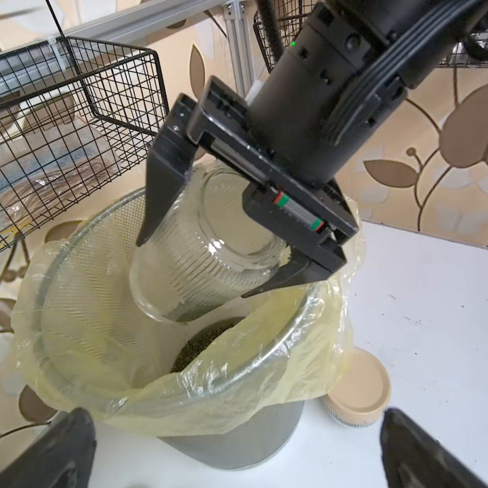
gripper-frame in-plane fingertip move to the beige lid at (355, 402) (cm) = right 13.7, down 20.2
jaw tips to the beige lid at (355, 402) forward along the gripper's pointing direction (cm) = 16.8
